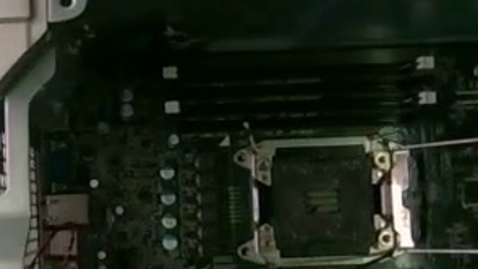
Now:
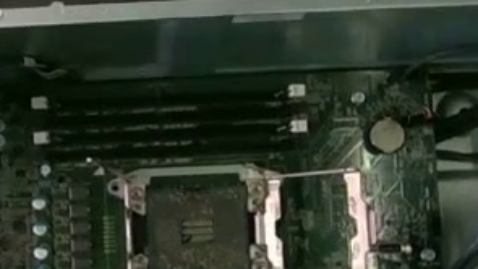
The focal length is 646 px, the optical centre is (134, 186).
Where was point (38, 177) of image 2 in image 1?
[164, 147]
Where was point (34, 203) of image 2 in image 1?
[162, 173]
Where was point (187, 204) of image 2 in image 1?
[312, 175]
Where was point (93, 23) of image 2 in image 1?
out of view
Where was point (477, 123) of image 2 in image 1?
out of view
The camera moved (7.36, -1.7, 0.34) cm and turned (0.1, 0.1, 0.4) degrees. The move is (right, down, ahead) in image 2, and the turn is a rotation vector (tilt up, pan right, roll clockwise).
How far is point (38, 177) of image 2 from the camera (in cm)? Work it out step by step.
In image 1: (164, 147)
Lens distortion: small
With the camera's turn undone = (164, 147) rotated by (-0.1, -0.1, -0.4) degrees = (163, 148)
Disparity in x = 163 - 38 = 125 px
Pixels from centre = 163 - 134 = 29 px
Depth = (focal length * move right - pixels from centre * move ahead) / disparity = (646 * 7.36 - 29 * 0.34) / 125 = (4754.56 - 9.86) / 125 = 4744.7 / 125 = 38.0 cm
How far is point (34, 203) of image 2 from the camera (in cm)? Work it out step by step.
In image 1: (162, 173)
Lens distortion: small
With the camera's turn undone = (162, 173) rotated by (-0.1, -0.1, -0.4) degrees = (161, 174)
Disparity in x = 161 - 34 = 127 px
Pixels from centre = 161 - 134 = 27 px
Depth = (focal length * move right - pixels from centre * move ahead) / disparity = (646 * 7.36 - 27 * 0.34) / 127 = (4754.56 - 9.18) / 127 = 4745.38 / 127 = 37.4 cm
